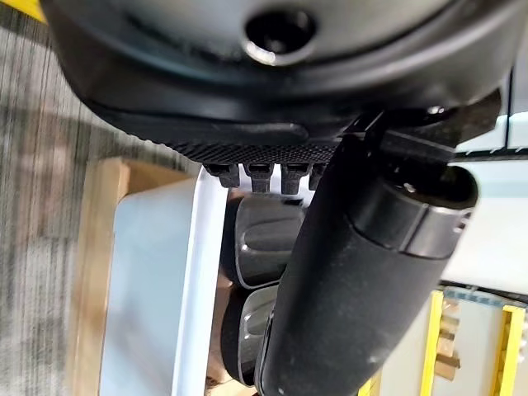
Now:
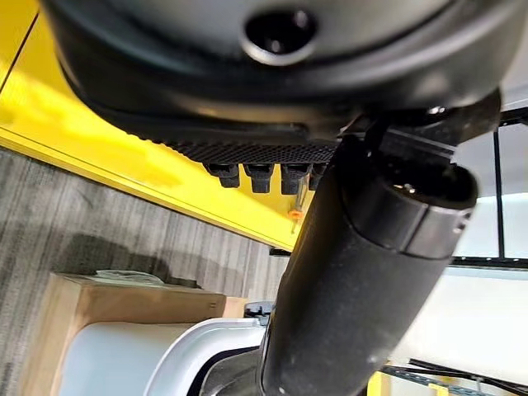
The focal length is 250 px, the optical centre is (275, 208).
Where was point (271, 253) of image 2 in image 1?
hidden
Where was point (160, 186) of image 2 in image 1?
hidden
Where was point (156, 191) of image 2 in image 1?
hidden
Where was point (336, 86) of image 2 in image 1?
on the gripper
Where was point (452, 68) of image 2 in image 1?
on the gripper
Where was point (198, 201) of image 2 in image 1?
hidden
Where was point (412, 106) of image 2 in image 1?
on the gripper
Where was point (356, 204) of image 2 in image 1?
on the gripper
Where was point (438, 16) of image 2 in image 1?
on the gripper
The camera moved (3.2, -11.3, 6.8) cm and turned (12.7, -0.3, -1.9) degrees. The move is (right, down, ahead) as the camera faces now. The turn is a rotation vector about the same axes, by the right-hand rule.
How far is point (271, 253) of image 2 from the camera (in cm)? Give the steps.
Match in image 1: hidden, so can't triangulate
Depth ≈ 102.4 cm
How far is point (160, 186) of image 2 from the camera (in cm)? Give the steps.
Match in image 1: hidden, so can't triangulate
Depth ≈ 43.5 cm
